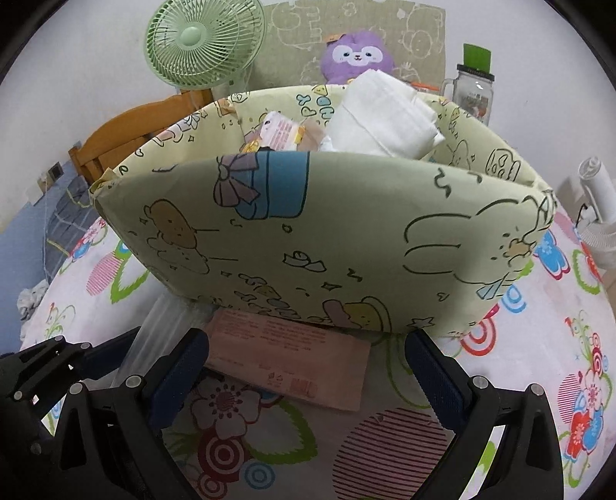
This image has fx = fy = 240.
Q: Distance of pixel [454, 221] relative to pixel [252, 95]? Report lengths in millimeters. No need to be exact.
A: 193
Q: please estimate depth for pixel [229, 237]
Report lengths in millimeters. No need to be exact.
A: 78
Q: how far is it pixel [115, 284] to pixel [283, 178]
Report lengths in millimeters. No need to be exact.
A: 213
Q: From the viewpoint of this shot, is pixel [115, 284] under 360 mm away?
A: Yep
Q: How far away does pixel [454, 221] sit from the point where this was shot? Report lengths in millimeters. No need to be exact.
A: 54
